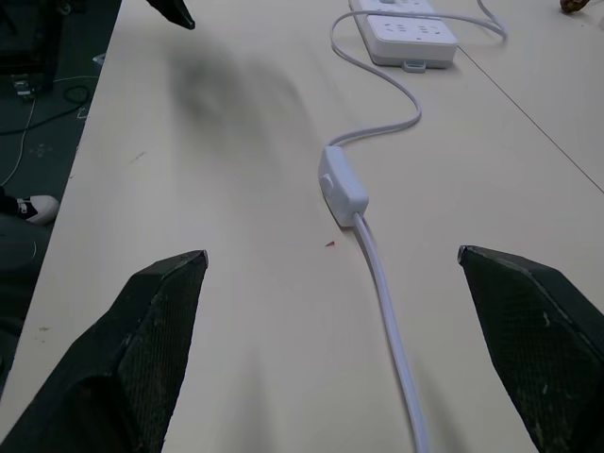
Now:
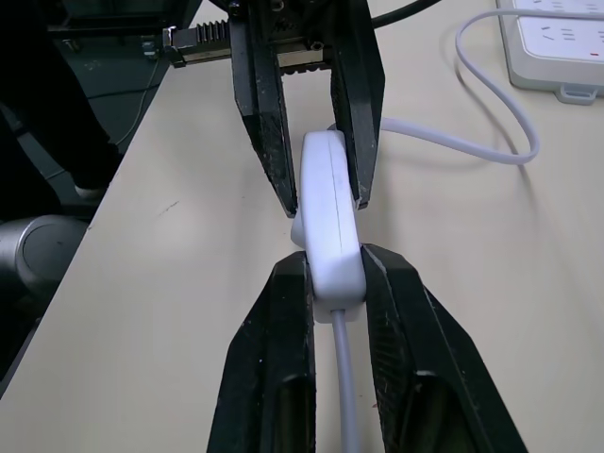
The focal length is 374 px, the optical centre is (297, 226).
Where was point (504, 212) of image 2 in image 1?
[384, 135]
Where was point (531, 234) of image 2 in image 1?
[403, 145]
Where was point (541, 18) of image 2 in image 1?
[381, 16]
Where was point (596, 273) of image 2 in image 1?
[444, 160]
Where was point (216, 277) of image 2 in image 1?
[191, 196]
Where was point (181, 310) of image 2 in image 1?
[169, 219]
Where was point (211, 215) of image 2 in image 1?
[175, 159]
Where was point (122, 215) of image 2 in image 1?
[96, 167]
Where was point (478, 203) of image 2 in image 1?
[366, 131]
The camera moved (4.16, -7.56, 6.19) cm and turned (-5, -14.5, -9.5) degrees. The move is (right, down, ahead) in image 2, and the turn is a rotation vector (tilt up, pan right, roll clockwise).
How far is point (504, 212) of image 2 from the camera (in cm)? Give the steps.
Same point in image 1: (384, 135)
Lens distortion: small
Corrected for the turn = (384, 135) rotated by (5, 14.5, 9.5) degrees = (515, 114)
Shift in y = 114 − 212 = -98 px
Pixels from centre = 114 − 226 = -112 px
Depth = (focal length × move down − pixels from centre × move ahead) / shift = (374 × (-7.56) − (-112) × 6.19) / (-98) = (-2827.44 − (-693.28)) / (-98) = -2134.16 / (-98) = 21.8 cm
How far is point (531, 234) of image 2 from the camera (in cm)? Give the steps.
Same point in image 1: (403, 145)
Lens distortion: small
Corrected for the turn = (403, 145) rotated by (5, 14.5, 9.5) degrees = (537, 128)
Shift in y = 128 − 234 = -106 px
Pixels from centre = 128 − 226 = -98 px
Depth = (focal length × move down − pixels from centre × move ahead) / shift = (374 × (-7.56) − (-98) × 6.19) / (-106) = (-2827.44 − (-606.62)) / (-106) = -2220.82 / (-106) = 21.0 cm
